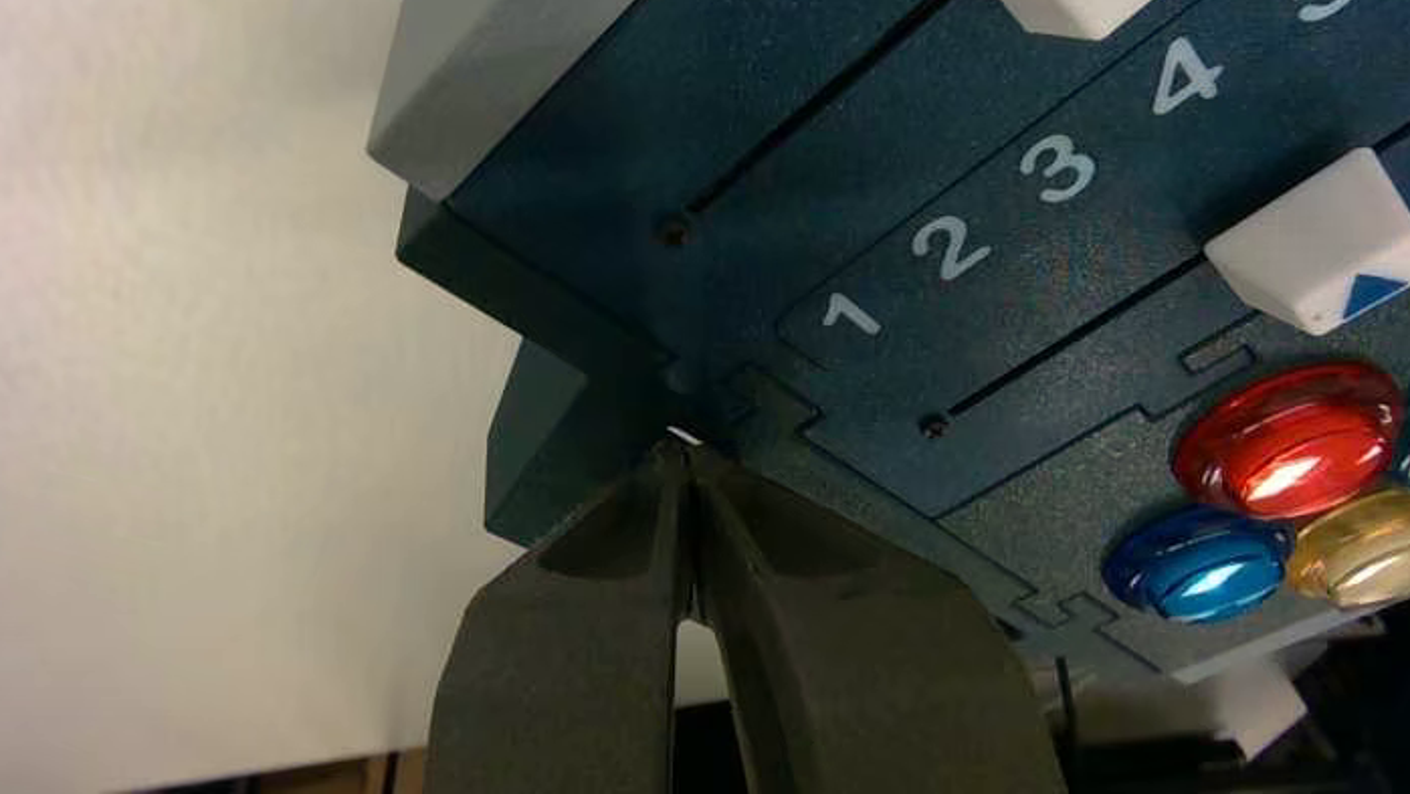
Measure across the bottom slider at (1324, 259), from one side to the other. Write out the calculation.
Real span ≈ 1.5 cm
Edges: (1284, 194), (1358, 315)
Apparent span = √((1358 - 1284)² + (315 - 194)²) = 142 px
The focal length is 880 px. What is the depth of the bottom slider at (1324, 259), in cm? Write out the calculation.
Depth = focal length · real span / apparent span = 880 · 1.5 / 142 = 9.3 cm
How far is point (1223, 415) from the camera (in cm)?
12.7
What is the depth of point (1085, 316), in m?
0.113
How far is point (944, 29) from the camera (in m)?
0.085
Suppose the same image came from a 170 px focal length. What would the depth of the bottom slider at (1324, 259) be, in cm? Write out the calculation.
Depth = focal length · real span / apparent span = 170 · 1.5 / 142 = 1.8 cm
